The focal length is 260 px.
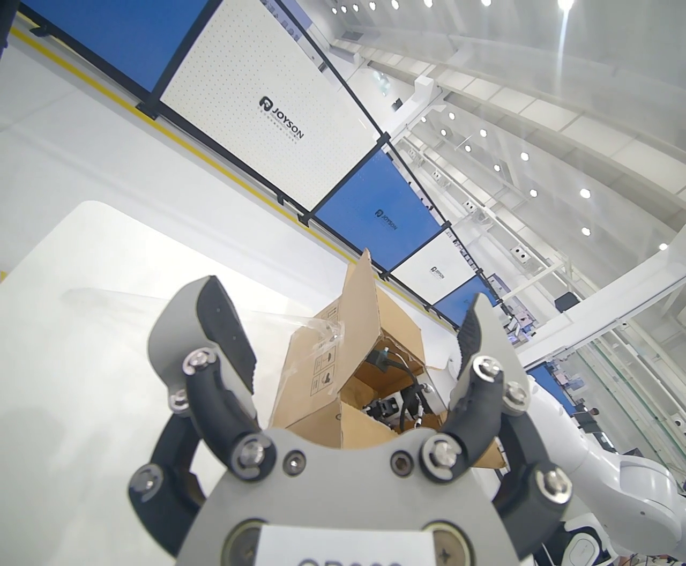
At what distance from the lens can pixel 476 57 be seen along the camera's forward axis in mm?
7969

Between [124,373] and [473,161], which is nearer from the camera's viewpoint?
[124,373]

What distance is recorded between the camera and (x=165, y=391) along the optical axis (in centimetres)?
32.5

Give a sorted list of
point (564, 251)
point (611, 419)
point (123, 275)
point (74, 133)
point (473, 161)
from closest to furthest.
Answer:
point (123, 275) → point (74, 133) → point (611, 419) → point (564, 251) → point (473, 161)

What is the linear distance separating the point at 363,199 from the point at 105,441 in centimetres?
269.6

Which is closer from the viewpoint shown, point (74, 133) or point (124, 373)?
point (124, 373)

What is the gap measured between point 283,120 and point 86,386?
7.425 ft

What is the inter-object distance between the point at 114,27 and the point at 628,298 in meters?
8.990

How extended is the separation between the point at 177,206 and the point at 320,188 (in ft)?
4.518

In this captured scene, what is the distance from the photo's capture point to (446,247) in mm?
3525

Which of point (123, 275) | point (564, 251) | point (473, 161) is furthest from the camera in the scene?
point (473, 161)

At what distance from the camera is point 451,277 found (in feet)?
13.312

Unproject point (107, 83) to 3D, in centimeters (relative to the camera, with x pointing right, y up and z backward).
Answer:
(-163.7, 134.2, -156.1)

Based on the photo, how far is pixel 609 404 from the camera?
21.297 feet

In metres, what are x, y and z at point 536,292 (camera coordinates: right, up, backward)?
(5.687, -0.283, -7.678)

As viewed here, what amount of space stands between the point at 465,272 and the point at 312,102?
3.197m

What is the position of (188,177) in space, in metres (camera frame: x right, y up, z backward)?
(-1.081, 0.708, -1.670)

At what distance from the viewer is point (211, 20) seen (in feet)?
4.892

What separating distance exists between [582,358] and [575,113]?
23.435 ft

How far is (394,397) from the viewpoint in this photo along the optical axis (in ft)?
1.464

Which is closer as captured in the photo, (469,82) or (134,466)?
(134,466)

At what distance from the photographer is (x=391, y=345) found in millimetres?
635

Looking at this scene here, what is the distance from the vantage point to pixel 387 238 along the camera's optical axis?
3.173m
